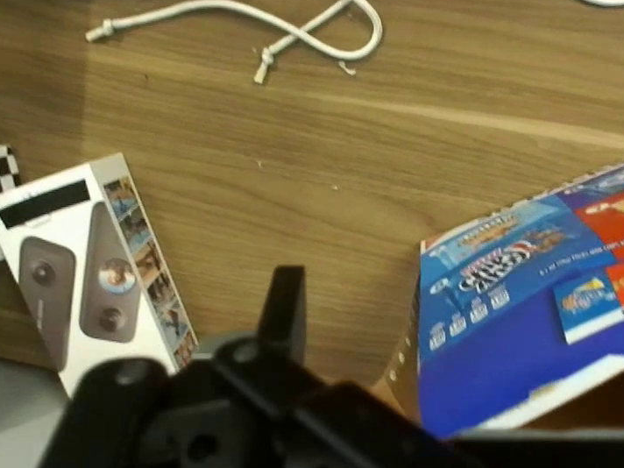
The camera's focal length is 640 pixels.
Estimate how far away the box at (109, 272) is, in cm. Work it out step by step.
Real size ~ 12.2 cm
Edge pixels: (28, 306), (161, 252)
Size in pixels = sqrt((161 - 28)**2 + (306 - 252)**2) = 144 px
Distance from the camera = focal length * real size / size in pixels = 640 * 12.2 / 144 = 54.2 cm
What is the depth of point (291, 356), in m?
0.126
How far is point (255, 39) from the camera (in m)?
0.556
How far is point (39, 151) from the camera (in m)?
0.602
